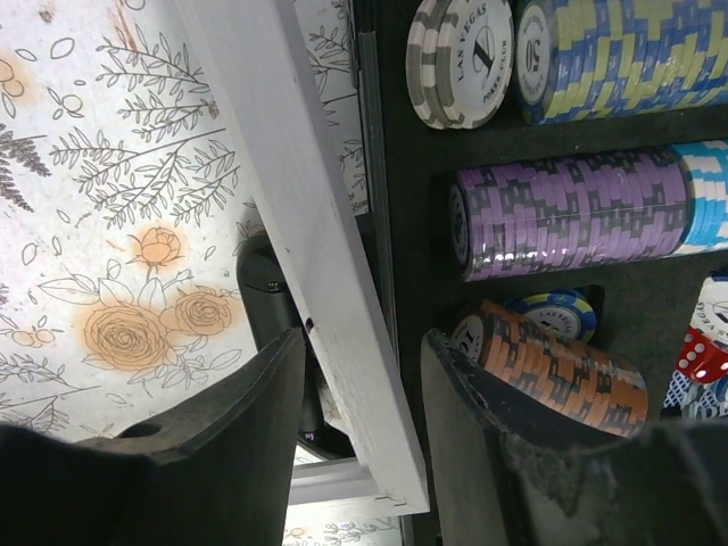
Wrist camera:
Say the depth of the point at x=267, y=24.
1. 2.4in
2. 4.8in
2
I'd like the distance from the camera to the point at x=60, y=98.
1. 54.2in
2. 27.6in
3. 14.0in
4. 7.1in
4
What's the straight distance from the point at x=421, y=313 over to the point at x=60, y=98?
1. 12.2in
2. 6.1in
2
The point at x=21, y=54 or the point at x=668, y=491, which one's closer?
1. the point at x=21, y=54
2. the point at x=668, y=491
2
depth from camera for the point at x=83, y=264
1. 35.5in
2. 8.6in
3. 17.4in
2
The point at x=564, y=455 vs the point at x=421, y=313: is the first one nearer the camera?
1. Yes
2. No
1
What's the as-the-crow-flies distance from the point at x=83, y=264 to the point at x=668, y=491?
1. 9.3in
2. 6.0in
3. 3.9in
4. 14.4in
1
